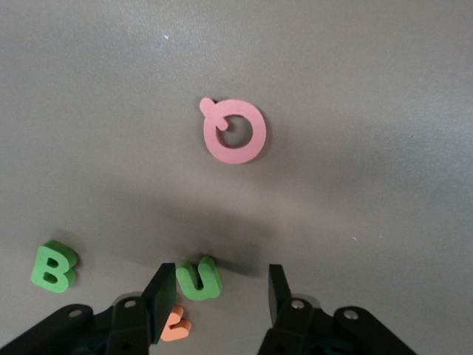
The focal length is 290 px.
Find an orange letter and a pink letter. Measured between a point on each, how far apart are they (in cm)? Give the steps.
Orange letter: at (176, 327), depth ~ 18.3 cm
Pink letter: at (233, 131), depth ~ 15.2 cm
Gap across the image ~ 12.6 cm
Depth gap = 18.3 - 15.2 = 3.1 cm
Total distance = sqrt(gap across the image**2 + depth gap**2) = sqrt(12.6**2 + 3.1**2) = 13.0 cm
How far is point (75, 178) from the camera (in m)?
0.170
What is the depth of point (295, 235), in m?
0.165
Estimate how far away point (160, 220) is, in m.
0.172
